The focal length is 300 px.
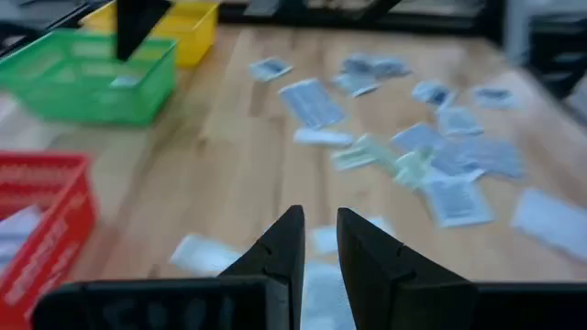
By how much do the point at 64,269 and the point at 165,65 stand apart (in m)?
0.222

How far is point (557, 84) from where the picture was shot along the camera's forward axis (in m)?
0.602

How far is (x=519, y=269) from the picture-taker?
0.218m

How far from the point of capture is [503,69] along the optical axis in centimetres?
46.5

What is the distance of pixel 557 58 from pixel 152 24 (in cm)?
70.5

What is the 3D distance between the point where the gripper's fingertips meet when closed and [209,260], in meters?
0.136

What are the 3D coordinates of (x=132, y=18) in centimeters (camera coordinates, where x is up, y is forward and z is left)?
(13.4, 26.6, 14.8)

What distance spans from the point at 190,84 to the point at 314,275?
29.6 cm

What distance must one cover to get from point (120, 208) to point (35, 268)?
0.081 meters

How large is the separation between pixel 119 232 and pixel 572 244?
359mm

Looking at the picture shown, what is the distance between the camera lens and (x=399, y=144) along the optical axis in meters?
0.316

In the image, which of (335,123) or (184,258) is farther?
(335,123)

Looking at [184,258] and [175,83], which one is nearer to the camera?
[184,258]

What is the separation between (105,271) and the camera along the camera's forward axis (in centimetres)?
20.4

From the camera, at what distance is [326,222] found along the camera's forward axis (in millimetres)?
242

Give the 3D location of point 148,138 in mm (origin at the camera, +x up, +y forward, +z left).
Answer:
(29, 306, 153)

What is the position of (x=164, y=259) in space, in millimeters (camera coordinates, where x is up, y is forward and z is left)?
(-66, 212, 94)

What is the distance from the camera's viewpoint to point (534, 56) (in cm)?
56.9

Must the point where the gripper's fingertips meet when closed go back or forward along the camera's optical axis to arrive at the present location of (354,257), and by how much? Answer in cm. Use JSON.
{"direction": "back", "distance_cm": 2.6}

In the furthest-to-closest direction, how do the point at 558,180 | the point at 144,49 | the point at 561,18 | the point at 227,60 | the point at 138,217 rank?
the point at 561,18, the point at 227,60, the point at 144,49, the point at 558,180, the point at 138,217

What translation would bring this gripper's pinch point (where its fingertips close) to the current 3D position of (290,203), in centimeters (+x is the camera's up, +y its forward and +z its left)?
(-1.1, 14.5, 1.5)

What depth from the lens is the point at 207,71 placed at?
0.414 meters

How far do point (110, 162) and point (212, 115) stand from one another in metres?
0.115

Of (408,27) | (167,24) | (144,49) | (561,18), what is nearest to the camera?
(144,49)

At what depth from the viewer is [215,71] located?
1.355ft

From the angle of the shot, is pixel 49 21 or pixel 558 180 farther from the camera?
pixel 49 21

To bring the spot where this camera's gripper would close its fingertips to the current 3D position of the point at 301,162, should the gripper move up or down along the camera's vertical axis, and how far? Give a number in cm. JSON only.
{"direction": "up", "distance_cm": 2.4}
